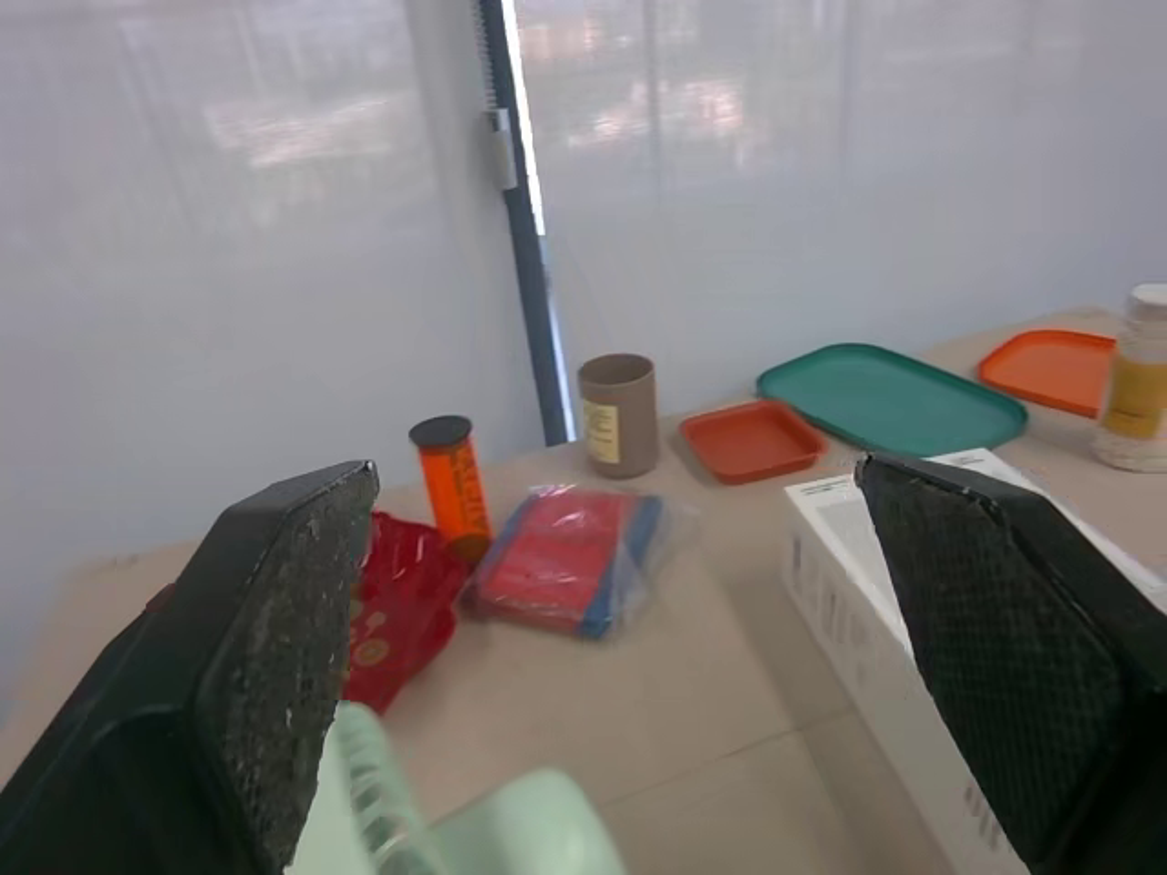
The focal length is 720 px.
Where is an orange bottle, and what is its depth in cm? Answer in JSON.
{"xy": [449, 478], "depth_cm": 62.0}
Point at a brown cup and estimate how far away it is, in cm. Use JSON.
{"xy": [619, 412], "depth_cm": 72.9}
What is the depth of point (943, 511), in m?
0.083
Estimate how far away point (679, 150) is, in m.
0.912
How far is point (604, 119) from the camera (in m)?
0.872
